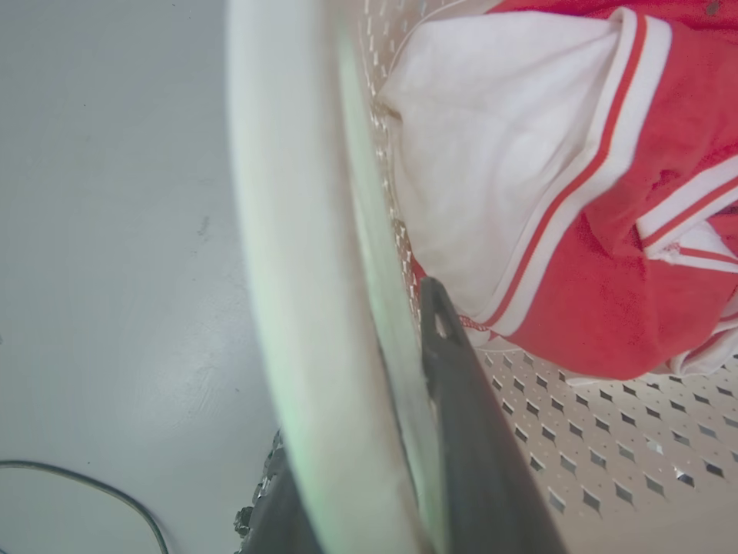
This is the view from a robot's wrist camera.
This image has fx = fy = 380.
Q: Of the two, the point at (572, 261) and the point at (109, 161), which one is farther back?
1: the point at (109, 161) 2: the point at (572, 261)
A: 1
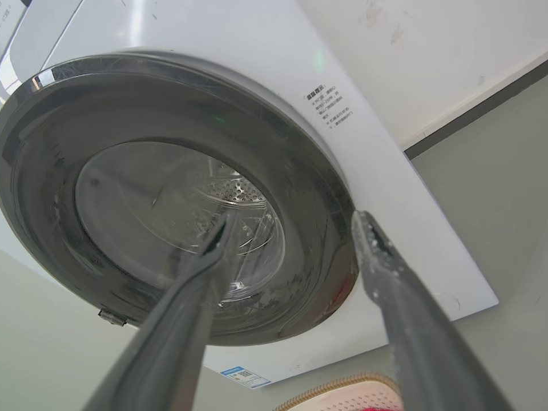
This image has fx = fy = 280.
Q: Of the two, the point at (544, 284) and the point at (420, 59), which one is farther back?
1: the point at (544, 284) 2: the point at (420, 59)
A: 2
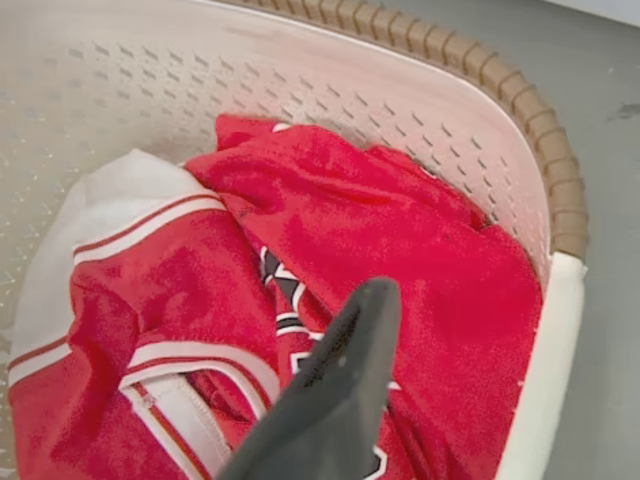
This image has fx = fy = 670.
Q: Of the two, the point at (268, 152) and the point at (378, 74), which one is farther back?
1: the point at (378, 74) 2: the point at (268, 152)
A: 2
